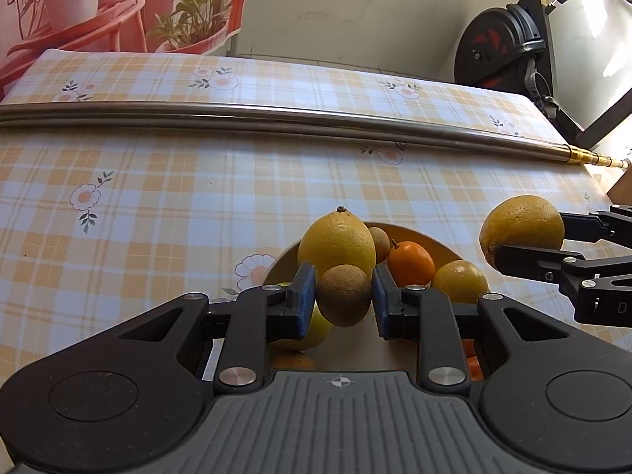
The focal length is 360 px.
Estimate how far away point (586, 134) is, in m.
0.86
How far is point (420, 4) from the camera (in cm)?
139.8
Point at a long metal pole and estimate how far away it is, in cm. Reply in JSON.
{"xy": [133, 114], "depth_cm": 31.7}
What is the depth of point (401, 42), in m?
1.53
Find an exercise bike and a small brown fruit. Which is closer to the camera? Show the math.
Exercise bike: at (505, 52), depth ≈ 117.5 cm
Small brown fruit: at (344, 287), depth ≈ 13.2 cm
Compare the depths: 13.2 < 117.5
Answer: small brown fruit
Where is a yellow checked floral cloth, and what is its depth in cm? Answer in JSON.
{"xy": [88, 227], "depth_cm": 24.3}
